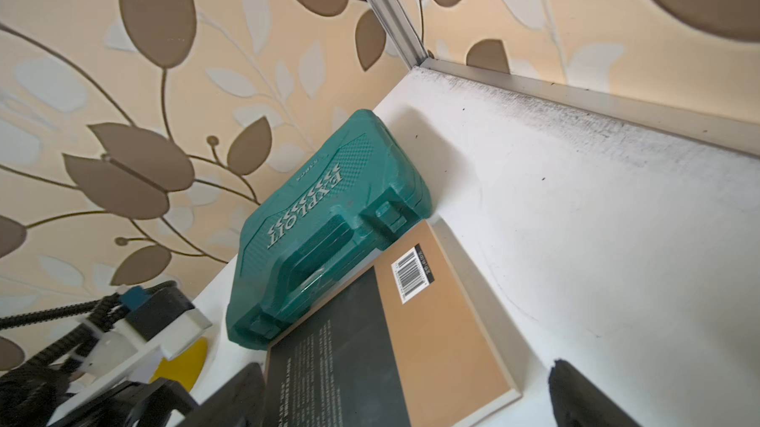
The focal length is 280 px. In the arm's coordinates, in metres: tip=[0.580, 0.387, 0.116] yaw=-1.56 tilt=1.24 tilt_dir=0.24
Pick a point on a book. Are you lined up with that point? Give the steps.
Book: pixel (386, 372)
Where the gripper would land if it went straight down: (501, 422)
Offset right in the picture ≈ -0.070 m
Offset up in the picture ≈ 0.030 m
Picture right, in the arm's axes = (cos(yaw), sin(yaw)) = (cos(-1.56), sin(-1.56)) = (0.011, -1.000)
Picture up, in the arm's axes = (-sin(yaw), cos(yaw)) = (1.000, 0.011)
Move = offset right · picture right + offset up · picture up = -0.070 · (0.011, -1.000) + 0.030 · (1.000, 0.011) = (0.029, 0.070) m
Target = tip + move = (0.580, 0.387) + (0.029, 0.070) = (0.609, 0.457) m
Length of the move = √(0.029² + 0.070²) = 0.076 m
Lined up (within 0.02 m)? 0.076 ≥ 0.02, so no
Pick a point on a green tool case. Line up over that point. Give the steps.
Green tool case: pixel (356, 197)
Where the gripper would land if it went straight down: (501, 422)
Offset right in the picture ≈ -0.085 m
Offset up in the picture ≈ 0.167 m
Picture right, in the arm's axes = (cos(yaw), sin(yaw)) = (cos(-1.56), sin(-1.56)) = (0.011, -1.000)
Picture up, in the arm's axes = (-sin(yaw), cos(yaw)) = (1.000, 0.011)
Move = offset right · picture right + offset up · picture up = -0.085 · (0.011, -1.000) + 0.167 · (1.000, 0.011) = (0.166, 0.087) m
Target = tip + move = (0.580, 0.387) + (0.166, 0.087) = (0.746, 0.474) m
Length of the move = √(0.166² + 0.087²) = 0.187 m
Lined up before the move (within 0.02 m)? 0.187 ≥ 0.02, so no
